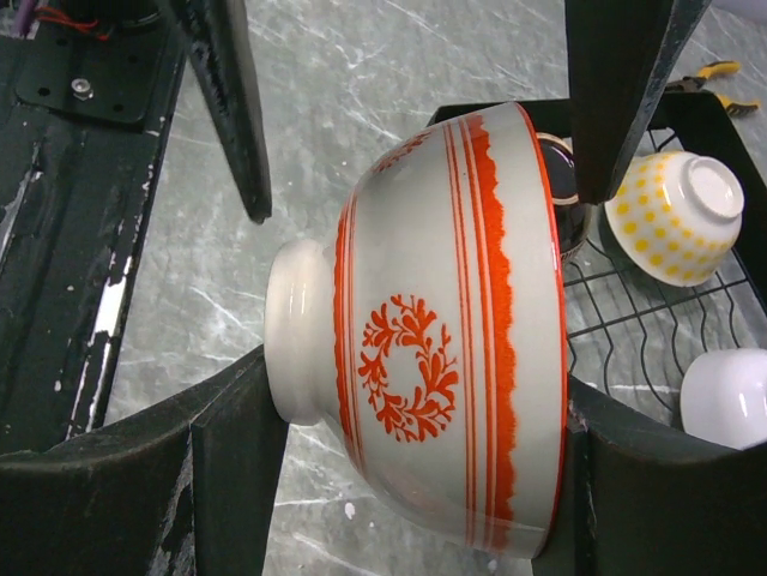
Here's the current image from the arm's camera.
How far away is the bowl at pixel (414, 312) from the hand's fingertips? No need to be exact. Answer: 6cm.
